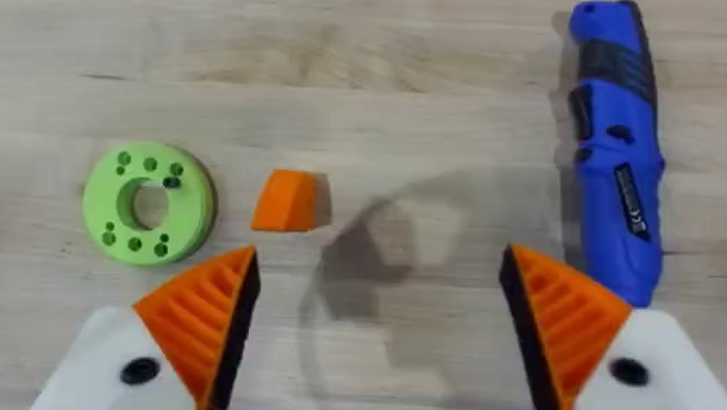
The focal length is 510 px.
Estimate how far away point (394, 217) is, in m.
0.370
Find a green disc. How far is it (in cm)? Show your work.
Pixel: (140, 164)
Edges: (83, 203), (214, 203)
Size in the image = 214 - 83 = 131 px
Real size: about 9.2 cm
Distance = focal length * real size / size in the image = 510 * 9.2 / 131 = 35.8 cm
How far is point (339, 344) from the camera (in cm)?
37.4
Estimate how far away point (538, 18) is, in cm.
36.2
